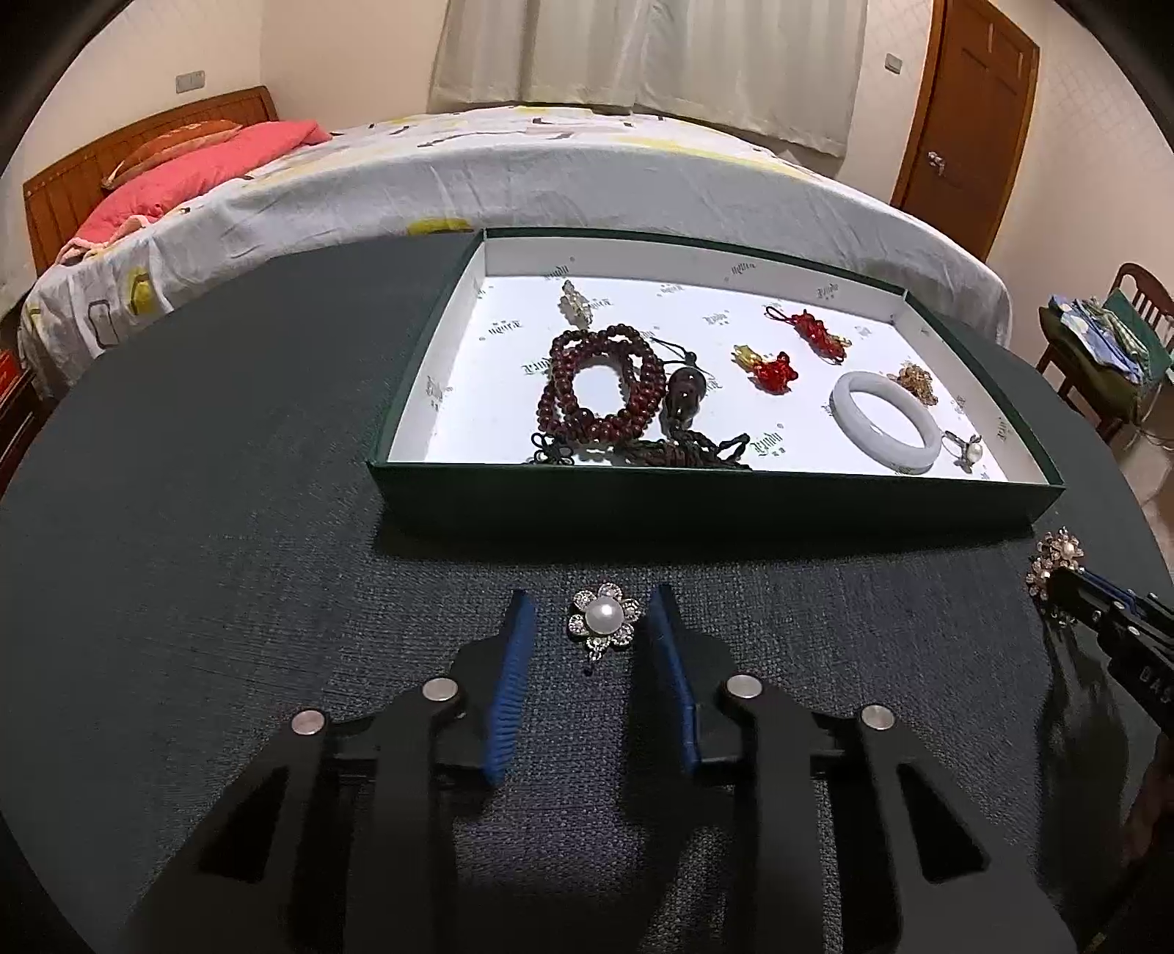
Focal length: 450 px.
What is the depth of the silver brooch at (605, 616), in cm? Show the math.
Physical size ≈ 2.1 cm
Edge pixels: (571, 635), (636, 601)
Size in the image = √((636 − 571)² + (635 − 601)²) = 73 px
Depth = focal length × physical size ÷ size in the image = 450 × 2.1 ÷ 73 = 12.9 cm
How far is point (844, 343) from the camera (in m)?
0.255
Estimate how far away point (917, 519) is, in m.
0.147
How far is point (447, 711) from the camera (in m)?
0.070
